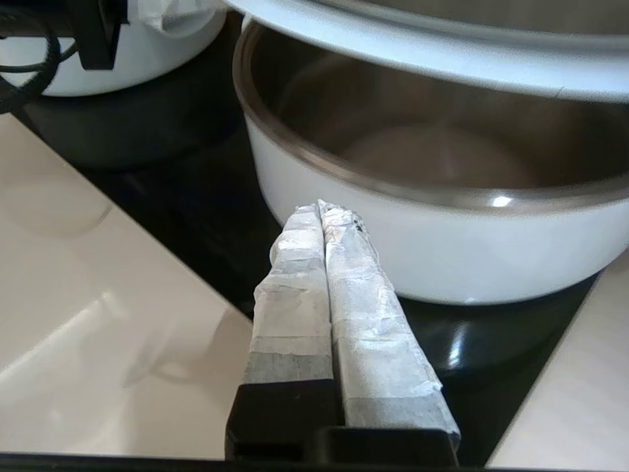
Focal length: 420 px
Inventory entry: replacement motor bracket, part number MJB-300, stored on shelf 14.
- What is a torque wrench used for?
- It is used to tighten a bolt or nut to a set amount of torque.
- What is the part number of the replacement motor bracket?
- The part number is MJB-300.
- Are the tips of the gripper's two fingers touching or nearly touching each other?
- Yes, the two fingertips are close together.
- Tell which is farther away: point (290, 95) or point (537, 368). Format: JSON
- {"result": "point (290, 95)"}
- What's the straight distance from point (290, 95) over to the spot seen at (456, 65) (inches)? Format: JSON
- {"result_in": 9.1}
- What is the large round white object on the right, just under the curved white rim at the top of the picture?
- It is a cooking pot.
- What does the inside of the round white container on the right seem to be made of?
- It seems to be made of metal.
